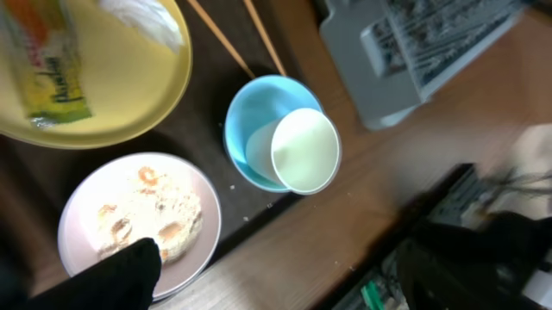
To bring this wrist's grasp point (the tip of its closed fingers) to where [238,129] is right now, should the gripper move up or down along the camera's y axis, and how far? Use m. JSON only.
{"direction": "up", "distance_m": 0.062}

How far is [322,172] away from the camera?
0.887 ft

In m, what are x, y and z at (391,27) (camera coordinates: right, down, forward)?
(0.124, -0.140, 0.306)

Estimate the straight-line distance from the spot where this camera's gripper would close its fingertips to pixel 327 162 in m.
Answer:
0.185

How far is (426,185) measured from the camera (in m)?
0.465

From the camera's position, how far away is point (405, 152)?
1.459ft

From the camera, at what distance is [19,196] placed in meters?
0.222

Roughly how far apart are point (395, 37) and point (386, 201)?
0.231 metres

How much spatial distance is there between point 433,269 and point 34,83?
29.6cm

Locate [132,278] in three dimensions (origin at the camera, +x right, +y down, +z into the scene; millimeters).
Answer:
(-43, 37, 83)

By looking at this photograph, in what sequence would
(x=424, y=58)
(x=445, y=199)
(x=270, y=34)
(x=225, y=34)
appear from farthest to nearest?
(x=445, y=199) → (x=424, y=58) → (x=270, y=34) → (x=225, y=34)

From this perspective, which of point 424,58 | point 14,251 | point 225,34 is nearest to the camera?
point 14,251

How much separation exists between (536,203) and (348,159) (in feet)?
1.938

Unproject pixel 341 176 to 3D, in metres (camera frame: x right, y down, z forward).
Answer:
(0.086, 0.029, 0.381)

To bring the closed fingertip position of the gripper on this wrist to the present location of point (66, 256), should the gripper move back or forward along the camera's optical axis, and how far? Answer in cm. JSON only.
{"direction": "forward", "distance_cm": 10.6}

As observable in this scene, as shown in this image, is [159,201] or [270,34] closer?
[159,201]

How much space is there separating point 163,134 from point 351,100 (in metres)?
0.255

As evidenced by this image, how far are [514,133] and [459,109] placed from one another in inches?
8.39

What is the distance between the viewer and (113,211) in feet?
0.793

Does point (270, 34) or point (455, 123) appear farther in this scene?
point (455, 123)

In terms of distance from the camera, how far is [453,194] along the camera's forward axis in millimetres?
466

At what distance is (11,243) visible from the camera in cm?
21.9

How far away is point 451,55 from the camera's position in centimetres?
41.9

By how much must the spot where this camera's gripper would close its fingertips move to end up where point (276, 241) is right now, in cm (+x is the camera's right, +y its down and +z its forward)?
(-0.1, 6.8, 23.5)

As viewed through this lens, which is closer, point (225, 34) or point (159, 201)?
point (159, 201)

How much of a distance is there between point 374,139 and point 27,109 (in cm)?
39.4

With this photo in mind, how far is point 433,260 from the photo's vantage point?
0.074 m
